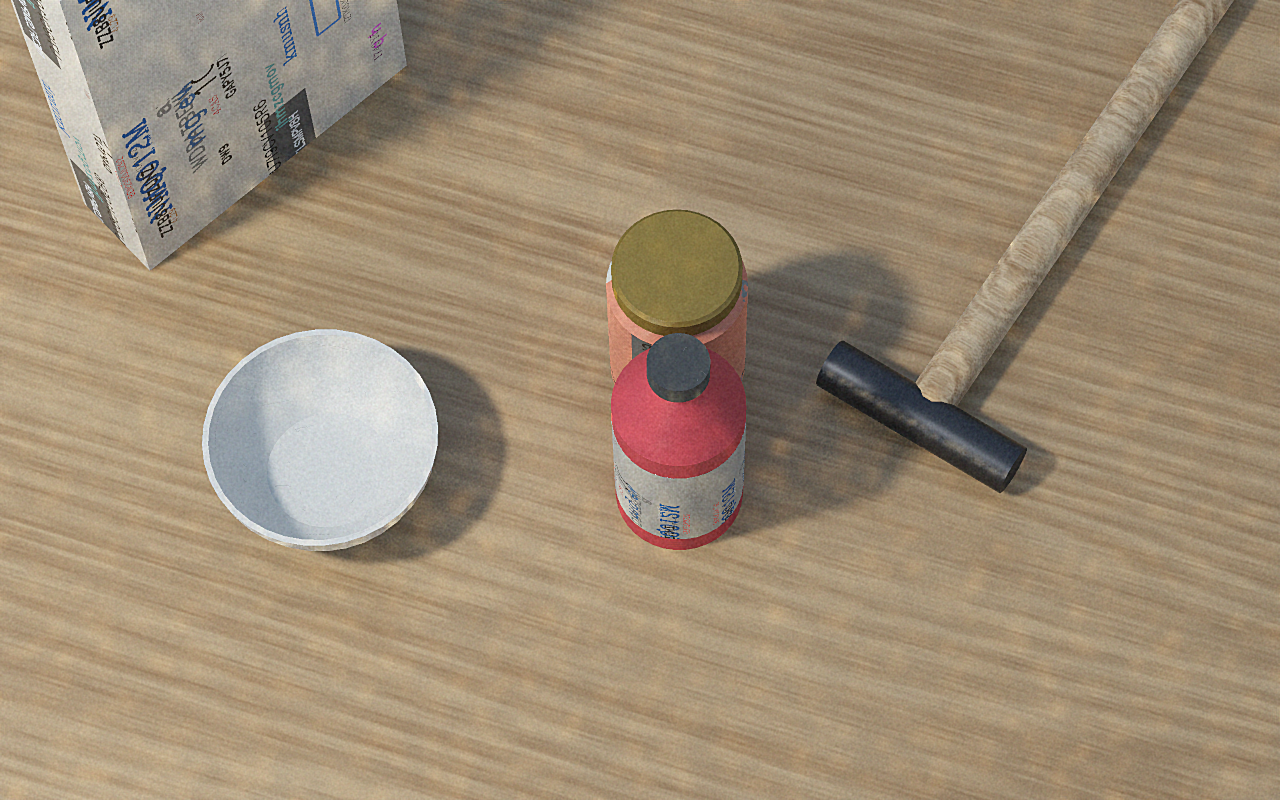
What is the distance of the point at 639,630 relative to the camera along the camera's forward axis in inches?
64.85

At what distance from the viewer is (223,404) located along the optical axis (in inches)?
65.23

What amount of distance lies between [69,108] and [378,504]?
25.2 cm

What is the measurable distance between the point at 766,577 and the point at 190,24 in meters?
0.397

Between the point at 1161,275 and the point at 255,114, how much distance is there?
48.1cm

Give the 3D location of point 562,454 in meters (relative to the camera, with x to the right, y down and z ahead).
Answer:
(-0.040, 0.028, 1.687)

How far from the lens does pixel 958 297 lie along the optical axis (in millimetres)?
1721

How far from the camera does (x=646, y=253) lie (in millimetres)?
1602

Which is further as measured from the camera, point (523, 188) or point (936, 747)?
point (523, 188)

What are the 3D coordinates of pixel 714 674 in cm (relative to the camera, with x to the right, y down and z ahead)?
(3.7, 13.7, 163.7)

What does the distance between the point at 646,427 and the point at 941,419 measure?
18.3 cm

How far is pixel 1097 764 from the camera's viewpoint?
1.615 meters

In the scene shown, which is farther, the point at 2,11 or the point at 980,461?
the point at 2,11

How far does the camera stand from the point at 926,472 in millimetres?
1680

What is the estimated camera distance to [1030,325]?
171.4 cm

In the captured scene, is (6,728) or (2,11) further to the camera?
(2,11)

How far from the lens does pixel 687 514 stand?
1622 millimetres
